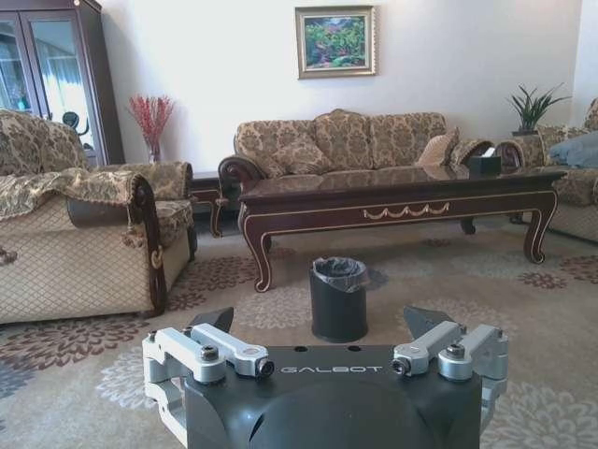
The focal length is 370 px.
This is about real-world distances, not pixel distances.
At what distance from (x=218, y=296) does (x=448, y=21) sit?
3.58 metres

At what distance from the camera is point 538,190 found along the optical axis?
76.33 inches

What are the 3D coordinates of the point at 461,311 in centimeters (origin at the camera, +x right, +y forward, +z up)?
(68.1, 156.4, -34.7)

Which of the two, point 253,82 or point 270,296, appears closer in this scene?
point 270,296

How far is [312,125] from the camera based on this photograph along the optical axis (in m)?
3.54

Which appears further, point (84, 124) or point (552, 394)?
point (84, 124)

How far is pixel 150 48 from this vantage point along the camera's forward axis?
11.388 ft

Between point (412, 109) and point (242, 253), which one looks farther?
point (412, 109)

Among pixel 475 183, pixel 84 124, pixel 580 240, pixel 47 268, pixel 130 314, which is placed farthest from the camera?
pixel 84 124

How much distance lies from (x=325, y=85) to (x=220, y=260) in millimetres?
2201

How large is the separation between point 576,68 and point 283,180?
142.94 inches

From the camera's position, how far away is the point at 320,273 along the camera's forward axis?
150.1 centimetres

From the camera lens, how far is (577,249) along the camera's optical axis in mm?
2237

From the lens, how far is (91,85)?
3.12m

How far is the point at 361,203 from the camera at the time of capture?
6.116ft

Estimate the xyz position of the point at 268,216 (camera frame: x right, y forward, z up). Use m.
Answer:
(-0.161, 1.833, 0.068)

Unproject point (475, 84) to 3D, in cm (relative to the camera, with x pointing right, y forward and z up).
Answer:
(182.6, 384.4, 152.8)

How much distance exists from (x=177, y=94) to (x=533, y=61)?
3.69 m

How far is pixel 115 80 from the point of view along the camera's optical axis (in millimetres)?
3507

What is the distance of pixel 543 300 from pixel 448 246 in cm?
87.4

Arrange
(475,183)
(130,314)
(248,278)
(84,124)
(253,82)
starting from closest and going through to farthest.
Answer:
(130,314) < (475,183) < (248,278) < (84,124) < (253,82)

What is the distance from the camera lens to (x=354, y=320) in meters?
1.38

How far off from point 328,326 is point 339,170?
2119 millimetres
